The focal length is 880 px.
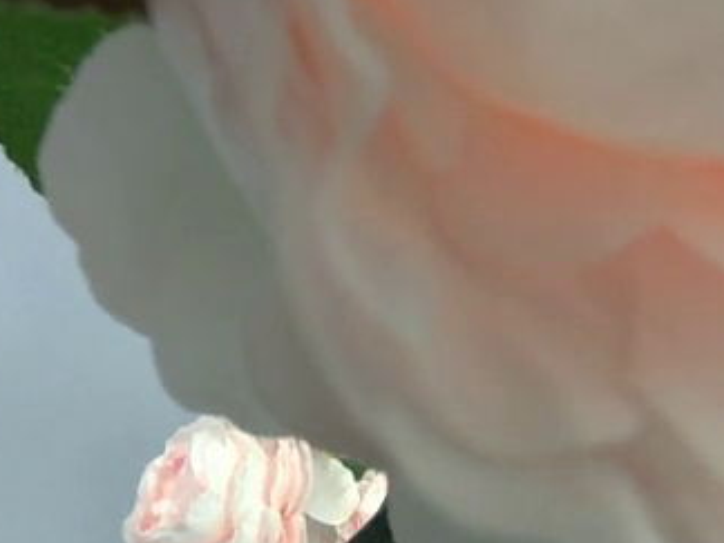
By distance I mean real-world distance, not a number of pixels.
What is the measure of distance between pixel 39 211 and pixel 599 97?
17.97 inches

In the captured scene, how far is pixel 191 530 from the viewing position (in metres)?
0.266

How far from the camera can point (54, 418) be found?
54.6 centimetres

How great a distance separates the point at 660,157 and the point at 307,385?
0.030 metres

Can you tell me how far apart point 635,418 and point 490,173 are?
0.019 m

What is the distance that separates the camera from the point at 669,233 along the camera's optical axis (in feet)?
0.185

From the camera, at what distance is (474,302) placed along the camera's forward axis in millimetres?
60

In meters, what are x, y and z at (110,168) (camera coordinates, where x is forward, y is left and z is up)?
(0.070, 0.019, 0.008)

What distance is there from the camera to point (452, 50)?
57 mm

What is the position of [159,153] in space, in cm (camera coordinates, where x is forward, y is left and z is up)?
(6.8, 1.5, 0.9)

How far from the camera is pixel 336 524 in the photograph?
0.285 meters

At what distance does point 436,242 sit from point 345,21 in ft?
0.050

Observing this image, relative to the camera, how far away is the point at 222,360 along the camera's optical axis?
0.227ft

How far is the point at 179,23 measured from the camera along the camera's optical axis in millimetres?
62

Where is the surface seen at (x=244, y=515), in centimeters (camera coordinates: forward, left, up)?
(26.6, 3.5, -7.4)

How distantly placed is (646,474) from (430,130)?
0.090 ft

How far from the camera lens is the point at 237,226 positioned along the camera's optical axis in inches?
2.56
